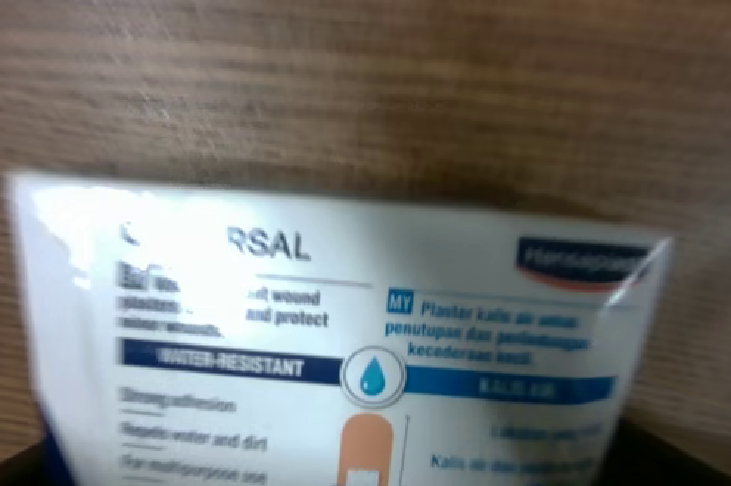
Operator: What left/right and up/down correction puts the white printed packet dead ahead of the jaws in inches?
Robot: left by 0.1 inches, up by 1.4 inches
